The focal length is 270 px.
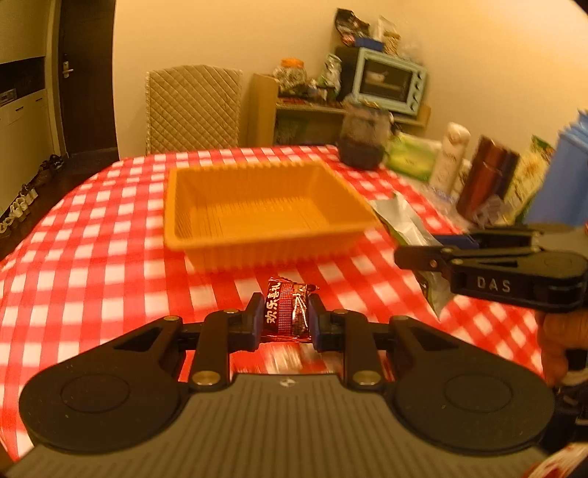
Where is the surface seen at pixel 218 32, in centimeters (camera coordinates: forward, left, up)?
(105.4, 33.4, 98.3)

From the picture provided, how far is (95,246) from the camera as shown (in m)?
0.324

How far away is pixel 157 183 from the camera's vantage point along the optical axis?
1.590 feet

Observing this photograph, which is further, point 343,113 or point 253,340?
point 343,113

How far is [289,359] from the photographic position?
0.773ft

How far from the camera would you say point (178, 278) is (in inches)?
12.12

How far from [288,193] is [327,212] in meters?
0.081

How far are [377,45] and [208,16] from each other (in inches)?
32.78

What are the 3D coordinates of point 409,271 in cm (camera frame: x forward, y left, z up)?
(36.9, -17.9, -5.7)

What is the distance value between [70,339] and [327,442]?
0.302 metres

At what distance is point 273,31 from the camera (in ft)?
3.713

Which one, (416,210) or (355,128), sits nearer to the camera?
(416,210)

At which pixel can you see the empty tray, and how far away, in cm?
(257, 243), 30.0 cm

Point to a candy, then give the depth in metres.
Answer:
(286, 313), 0.137 metres

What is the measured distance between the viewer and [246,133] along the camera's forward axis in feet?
4.633

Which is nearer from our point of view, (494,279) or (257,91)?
(494,279)

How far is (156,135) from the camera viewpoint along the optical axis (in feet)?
3.419

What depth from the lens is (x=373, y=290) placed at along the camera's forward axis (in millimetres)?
333

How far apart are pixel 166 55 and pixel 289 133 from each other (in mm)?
802
